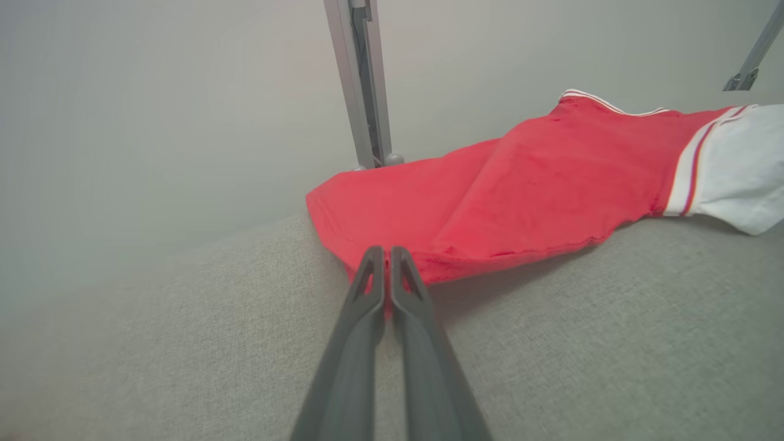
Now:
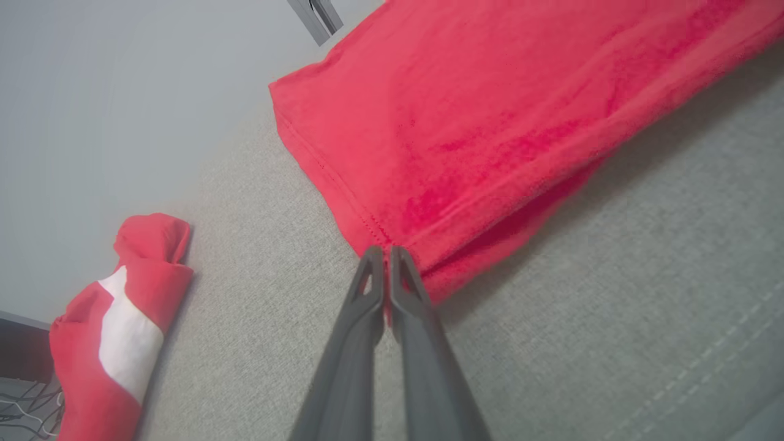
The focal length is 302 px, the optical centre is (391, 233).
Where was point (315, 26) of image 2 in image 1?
[354, 120]
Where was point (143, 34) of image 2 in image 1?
[131, 47]
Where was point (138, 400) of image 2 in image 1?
out of view
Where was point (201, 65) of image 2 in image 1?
[196, 111]
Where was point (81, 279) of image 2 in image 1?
out of view
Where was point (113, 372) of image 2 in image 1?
out of view
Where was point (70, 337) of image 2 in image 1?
out of view
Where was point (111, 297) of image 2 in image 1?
out of view
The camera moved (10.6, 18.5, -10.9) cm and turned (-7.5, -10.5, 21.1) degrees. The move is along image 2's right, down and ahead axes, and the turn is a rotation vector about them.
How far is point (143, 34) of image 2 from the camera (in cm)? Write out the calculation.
Match in image 1: (131, 47)
Lens distortion: too large to triangulate
Estimated depth ~ 49.0 cm
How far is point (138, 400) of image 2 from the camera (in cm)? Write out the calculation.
Match in image 1: out of view, so can't triangulate
Estimated depth ~ 17.9 cm
